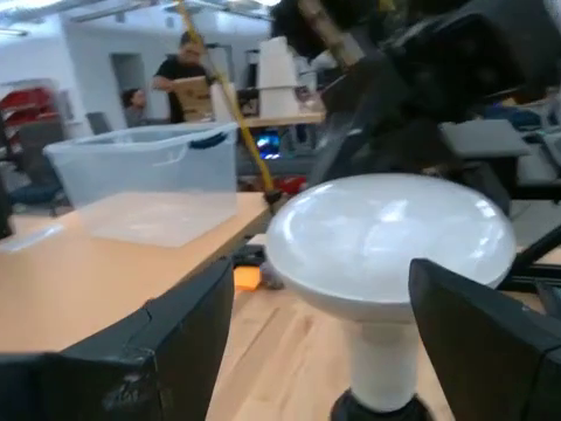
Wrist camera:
Question: Which is closer to the camera if you compare the globe at (x=388, y=239) and the spot at (x=33, y=38)?
[1] the spot at (x=33, y=38)
[2] the globe at (x=388, y=239)
Answer: 2

Question: Compute the depth of the spot at (x=129, y=36) in camera coordinates.
[1] 2.300 m
[2] 3.625 m
[3] 5.712 m
[4] 1.459 m
Answer: 3

Question: Determine the distance from the globe at (x=388, y=239) to the spot at (x=129, y=36).
[1] 18.337 m
[2] 10.977 m
[3] 6.572 m
[4] 30.629 m
Answer: 3

